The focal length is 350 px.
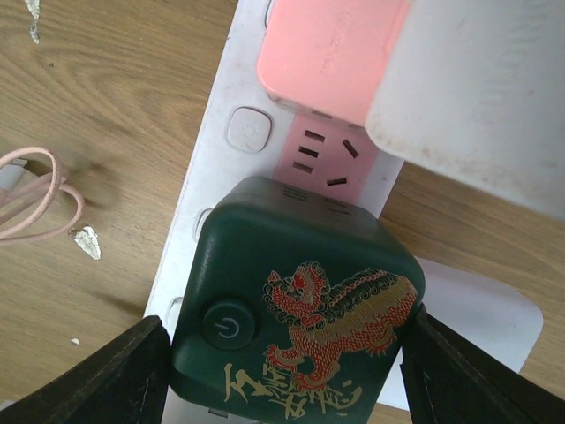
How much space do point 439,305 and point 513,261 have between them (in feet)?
0.277

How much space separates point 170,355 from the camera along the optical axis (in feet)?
0.299

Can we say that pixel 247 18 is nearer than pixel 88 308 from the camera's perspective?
Yes

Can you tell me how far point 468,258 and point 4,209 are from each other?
0.232 metres

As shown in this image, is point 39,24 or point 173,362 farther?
point 39,24

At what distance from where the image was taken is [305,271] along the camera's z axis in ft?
0.272

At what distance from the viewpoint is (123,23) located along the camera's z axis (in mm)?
148

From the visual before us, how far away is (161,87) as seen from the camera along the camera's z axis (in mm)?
154

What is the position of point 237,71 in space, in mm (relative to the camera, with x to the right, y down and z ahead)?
(-17, -51, 124)

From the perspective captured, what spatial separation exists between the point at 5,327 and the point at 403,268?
8.54 inches

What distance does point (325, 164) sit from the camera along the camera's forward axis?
0.130 metres

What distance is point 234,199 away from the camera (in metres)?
0.089

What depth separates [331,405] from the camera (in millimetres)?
90

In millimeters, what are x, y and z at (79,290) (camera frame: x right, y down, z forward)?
(-108, 41, 181)

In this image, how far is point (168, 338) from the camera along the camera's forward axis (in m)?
0.092

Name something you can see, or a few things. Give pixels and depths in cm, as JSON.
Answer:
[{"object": "green cube plug", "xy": [300, 291], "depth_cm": 8.4}]
